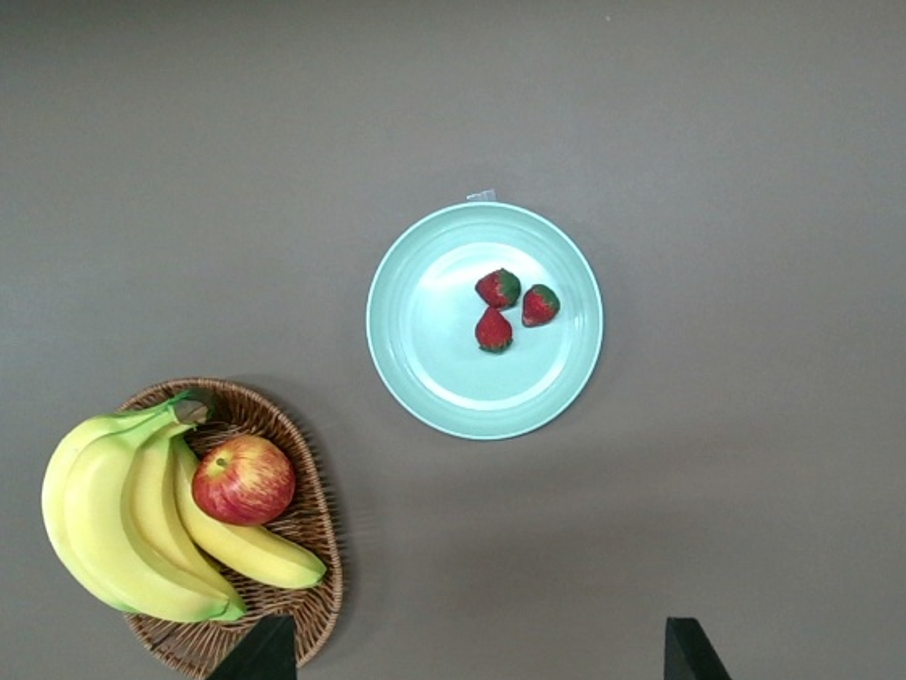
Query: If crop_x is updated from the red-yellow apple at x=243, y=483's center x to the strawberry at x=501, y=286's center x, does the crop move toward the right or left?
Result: Right
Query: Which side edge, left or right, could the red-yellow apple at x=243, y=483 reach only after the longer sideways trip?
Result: Right
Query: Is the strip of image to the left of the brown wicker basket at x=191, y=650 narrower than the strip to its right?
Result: Yes
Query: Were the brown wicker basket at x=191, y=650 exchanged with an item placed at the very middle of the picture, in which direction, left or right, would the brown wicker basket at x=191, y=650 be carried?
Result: Right
